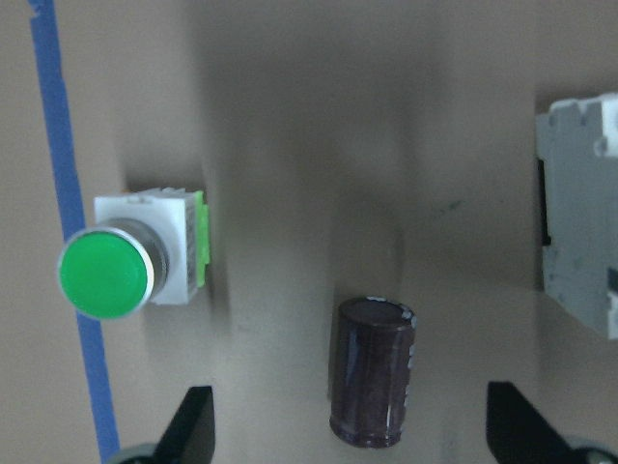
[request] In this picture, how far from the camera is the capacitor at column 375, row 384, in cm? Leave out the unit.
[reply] 16.5
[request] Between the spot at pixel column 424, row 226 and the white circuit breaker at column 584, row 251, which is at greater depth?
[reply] spot at pixel column 424, row 226
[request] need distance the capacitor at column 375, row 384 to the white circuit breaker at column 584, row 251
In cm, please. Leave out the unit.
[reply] 8.7
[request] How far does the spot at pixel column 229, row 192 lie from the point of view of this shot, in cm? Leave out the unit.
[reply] 17.7
